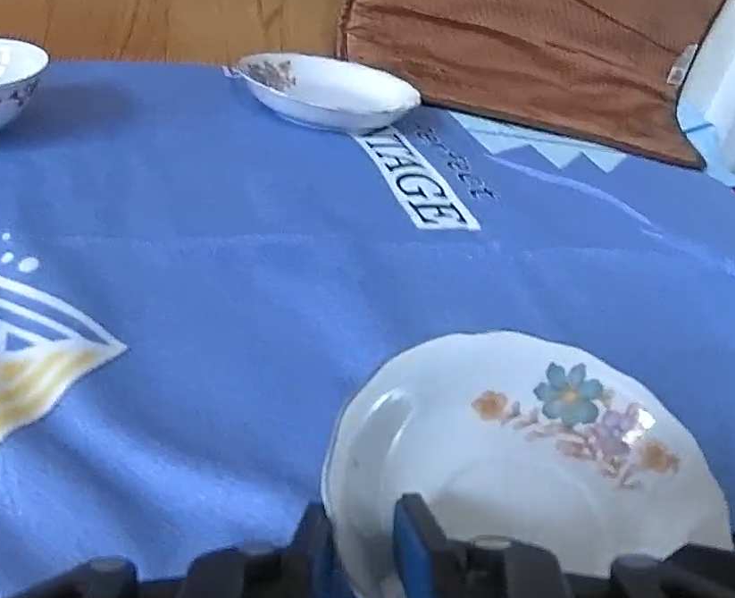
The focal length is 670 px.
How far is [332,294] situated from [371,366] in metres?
0.038

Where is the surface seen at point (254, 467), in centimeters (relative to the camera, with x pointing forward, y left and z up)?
(17.9, 3.2, -4.7)

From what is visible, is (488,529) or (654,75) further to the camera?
(654,75)

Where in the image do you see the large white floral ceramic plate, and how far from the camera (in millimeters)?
[524, 452], 186 millimeters

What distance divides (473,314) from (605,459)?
0.307 ft

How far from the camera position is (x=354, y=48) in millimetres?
502

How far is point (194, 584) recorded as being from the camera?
8.7 cm

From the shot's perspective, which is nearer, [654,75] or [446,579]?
[446,579]

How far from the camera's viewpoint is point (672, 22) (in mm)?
579

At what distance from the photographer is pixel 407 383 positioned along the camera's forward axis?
0.180 metres

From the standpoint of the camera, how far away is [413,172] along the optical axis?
0.358 metres

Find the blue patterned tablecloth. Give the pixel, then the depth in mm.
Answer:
(225, 247), 260 mm

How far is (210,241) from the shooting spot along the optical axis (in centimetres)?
26.1

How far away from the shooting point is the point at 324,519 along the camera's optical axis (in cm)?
13.4

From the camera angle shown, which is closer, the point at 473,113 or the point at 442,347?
the point at 442,347

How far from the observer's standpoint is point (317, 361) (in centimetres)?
22.0

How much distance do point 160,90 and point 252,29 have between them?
0.448 feet

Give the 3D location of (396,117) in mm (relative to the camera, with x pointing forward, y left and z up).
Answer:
(401, -17, 112)

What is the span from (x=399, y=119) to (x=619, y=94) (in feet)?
0.968
